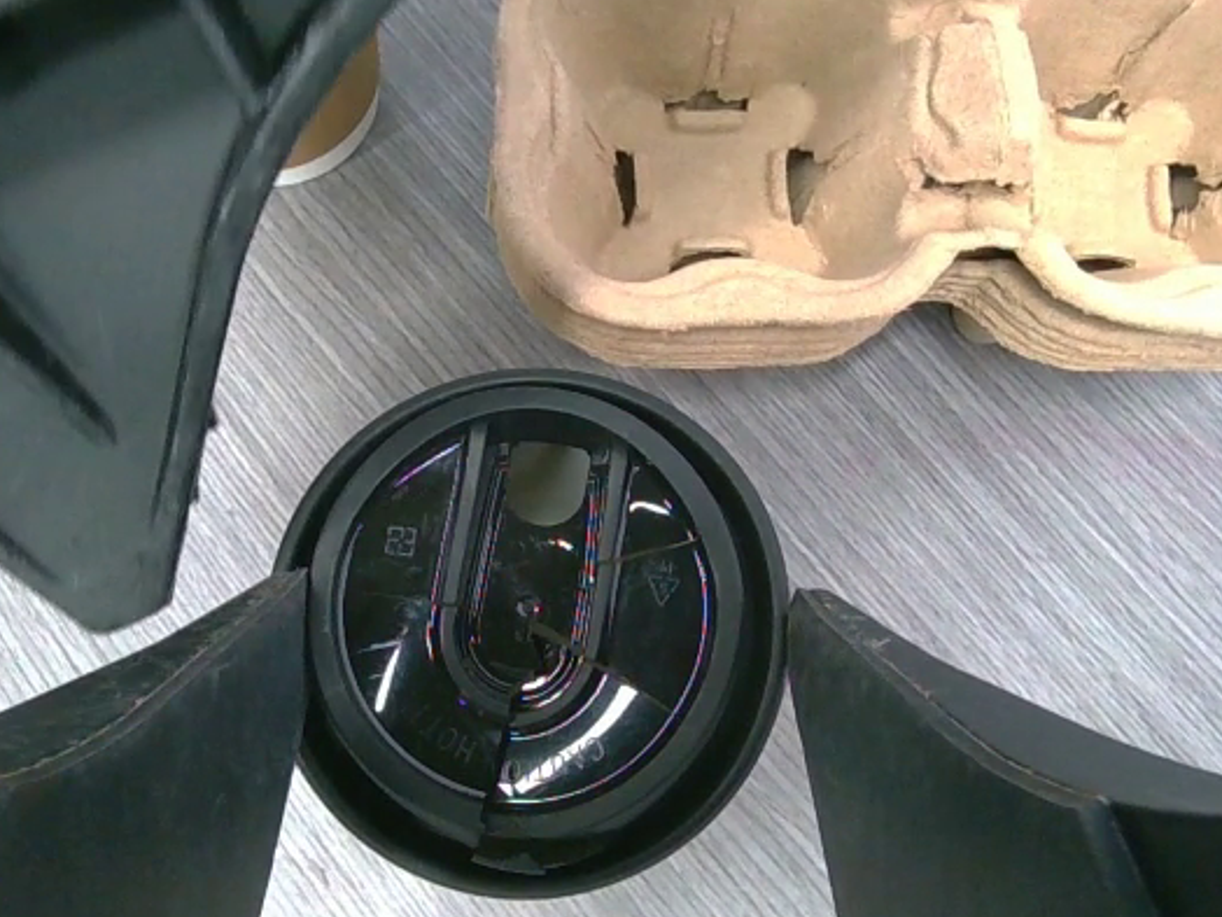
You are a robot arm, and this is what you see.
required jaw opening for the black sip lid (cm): 7.5
